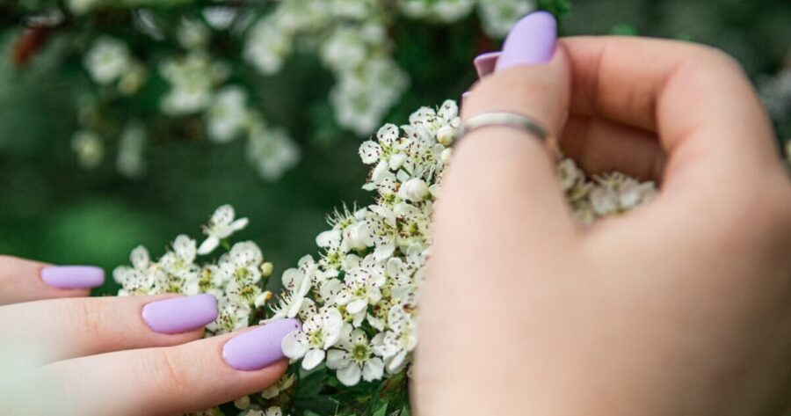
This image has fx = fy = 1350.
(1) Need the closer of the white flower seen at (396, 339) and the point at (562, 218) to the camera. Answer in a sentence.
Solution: Of the two, the white flower seen at (396, 339) and the point at (562, 218), the one nearest the camera is the point at (562, 218).
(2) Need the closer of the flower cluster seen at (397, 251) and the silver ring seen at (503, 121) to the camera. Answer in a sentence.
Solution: Of the two, the flower cluster seen at (397, 251) and the silver ring seen at (503, 121), the one nearest the camera is the silver ring.
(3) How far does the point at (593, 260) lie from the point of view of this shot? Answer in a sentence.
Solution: In camera coordinates, the point at (593, 260) has a depth of 25.5cm.
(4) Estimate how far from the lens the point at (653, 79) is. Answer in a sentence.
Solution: From the viewpoint of this photo, the point at (653, 79) is 28.5cm away.
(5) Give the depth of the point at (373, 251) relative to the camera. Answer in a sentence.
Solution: The distance from the camera to the point at (373, 251) is 33.7cm.
